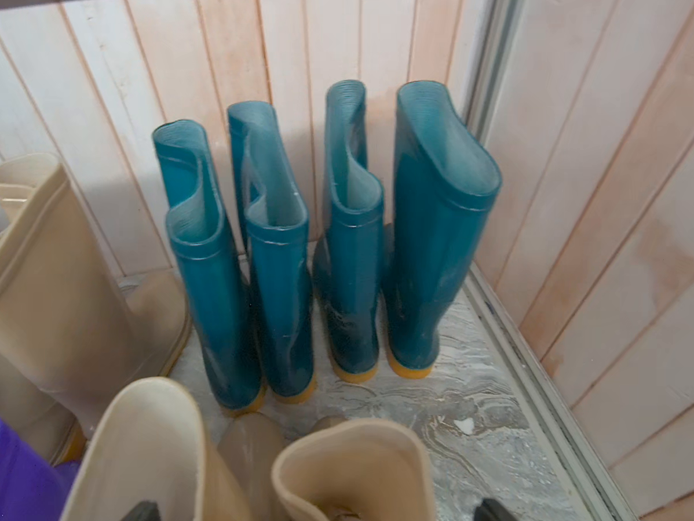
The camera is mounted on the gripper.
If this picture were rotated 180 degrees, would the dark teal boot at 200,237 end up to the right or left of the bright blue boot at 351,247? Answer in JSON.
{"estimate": "right"}

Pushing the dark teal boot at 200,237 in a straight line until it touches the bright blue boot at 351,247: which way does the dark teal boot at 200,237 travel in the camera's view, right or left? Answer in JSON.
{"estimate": "right"}

